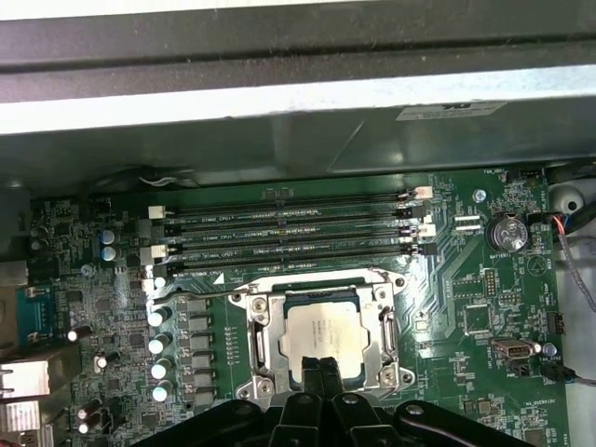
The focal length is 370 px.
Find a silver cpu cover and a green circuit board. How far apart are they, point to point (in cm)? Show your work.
Silver cpu cover: at (345, 321), depth ≈ 20.4 cm
Green circuit board: at (470, 295), depth ≈ 21.6 cm
Difference across the image ≈ 7.7 cm
Depth difference = 21.6 − 20.4 = 1.2 cm
Straight-line distance = √(difference across the image² + depth difference²) = √(7.7² + 1.2²) = 7.8 cm
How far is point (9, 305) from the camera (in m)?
0.188
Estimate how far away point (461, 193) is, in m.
0.217
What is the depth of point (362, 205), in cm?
21.2
